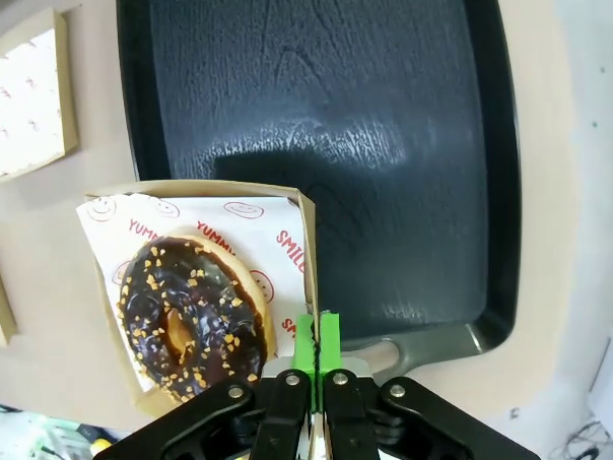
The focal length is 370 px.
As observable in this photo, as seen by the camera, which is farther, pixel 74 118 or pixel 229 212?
pixel 74 118

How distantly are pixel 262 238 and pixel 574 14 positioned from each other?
0.334 metres

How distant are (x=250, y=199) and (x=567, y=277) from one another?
1.022 feet

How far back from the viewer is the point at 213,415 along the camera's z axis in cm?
8.9

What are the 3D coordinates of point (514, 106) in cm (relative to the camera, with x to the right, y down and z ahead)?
(15.1, -9.1, 22.8)

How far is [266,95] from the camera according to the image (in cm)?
26.2

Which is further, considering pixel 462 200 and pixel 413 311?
pixel 413 311

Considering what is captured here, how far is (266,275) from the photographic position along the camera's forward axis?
6.42 inches

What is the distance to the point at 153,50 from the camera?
10.10 inches

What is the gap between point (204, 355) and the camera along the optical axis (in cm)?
16.5

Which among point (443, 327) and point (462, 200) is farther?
point (443, 327)

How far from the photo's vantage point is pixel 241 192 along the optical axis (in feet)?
0.517

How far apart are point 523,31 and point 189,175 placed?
301 mm

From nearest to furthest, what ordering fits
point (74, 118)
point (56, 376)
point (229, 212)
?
point (229, 212) → point (74, 118) → point (56, 376)

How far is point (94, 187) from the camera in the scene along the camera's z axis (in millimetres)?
296

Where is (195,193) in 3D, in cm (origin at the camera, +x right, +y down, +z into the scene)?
(-5.1, -1.7, 16.3)

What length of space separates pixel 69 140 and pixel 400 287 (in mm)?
317

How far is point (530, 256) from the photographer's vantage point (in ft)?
0.938

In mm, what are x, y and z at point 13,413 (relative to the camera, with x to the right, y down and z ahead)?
(-656, 405, 556)

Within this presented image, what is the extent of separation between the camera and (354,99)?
259 mm

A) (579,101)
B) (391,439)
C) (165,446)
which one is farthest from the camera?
(579,101)

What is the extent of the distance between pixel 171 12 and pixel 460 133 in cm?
25.0

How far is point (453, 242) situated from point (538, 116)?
0.432ft
